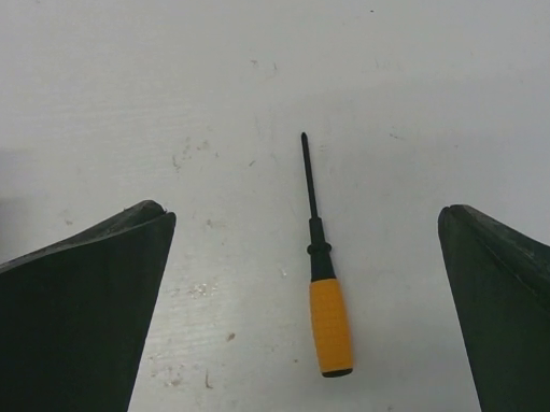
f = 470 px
Moving forward 0.01 metres along where it's aimed, does the hand stay short of the screwdriver at column 327, row 303? Yes or no? Yes.
Can you confirm the screwdriver at column 327, row 303 lies to the right of the end effector? Yes or no? Yes.
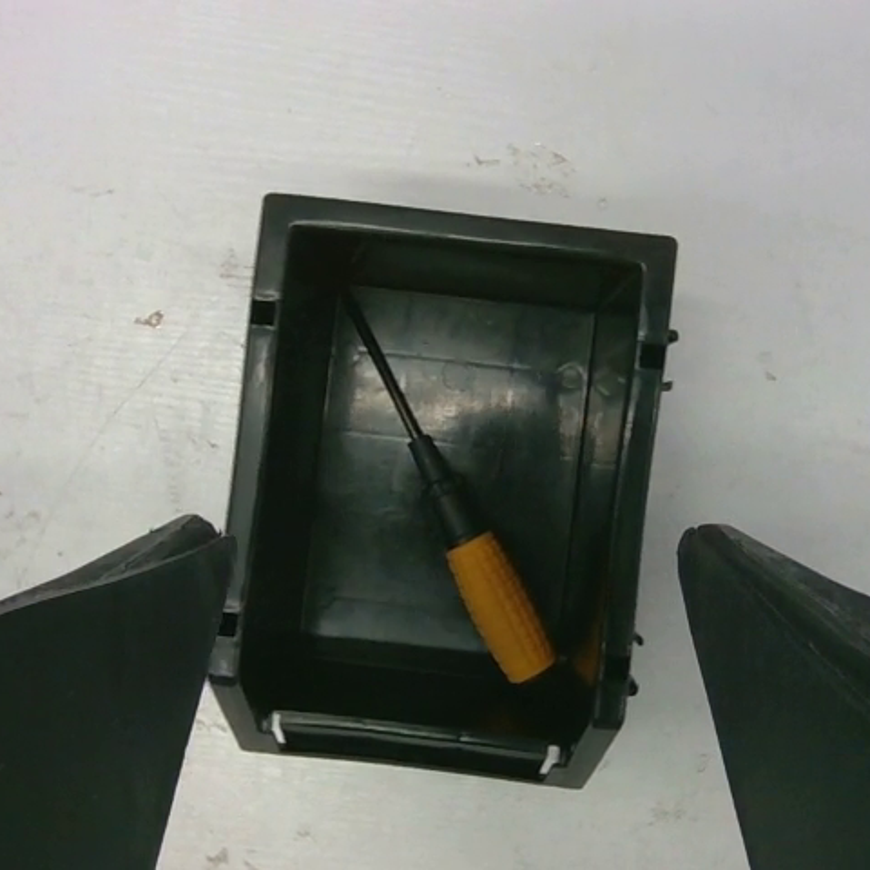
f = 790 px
Moving forward 0.1 metres along where it's aimed, does the hand stay short of the screwdriver at column 486, row 575? Yes or no? No.
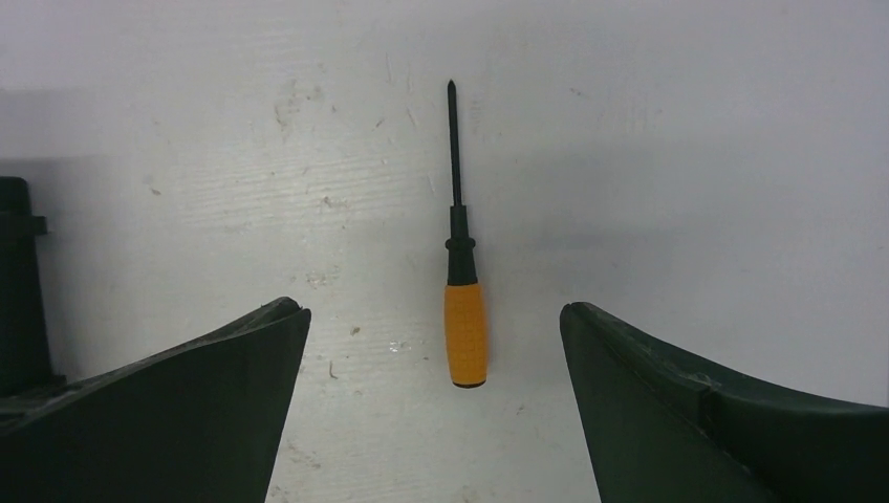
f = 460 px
Moving forward 0.067 metres along where it's aimed, does the hand stay short of the screwdriver at column 464, row 304? Yes or no? No.
